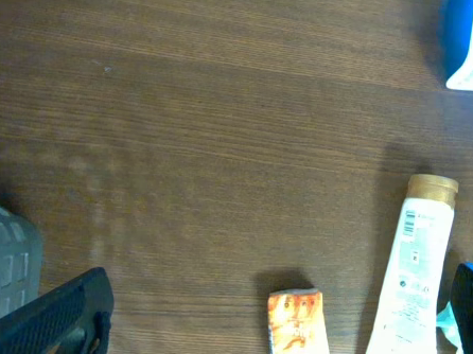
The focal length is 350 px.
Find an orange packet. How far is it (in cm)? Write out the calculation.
Location: (298, 337)
Opposite edges: (268, 323), (323, 320)
Span in the image = sqrt((323 - 268)^2 + (323 - 320)^2) = 55 px
Actual span: about 5.3 cm
Depth = focal length * actual span / span in the image = 350 * 5.3 / 55 = 33.7 cm
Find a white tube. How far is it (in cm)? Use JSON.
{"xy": [404, 329], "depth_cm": 33.9}
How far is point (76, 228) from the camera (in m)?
0.344
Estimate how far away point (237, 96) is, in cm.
38.0
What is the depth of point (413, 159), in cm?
39.0
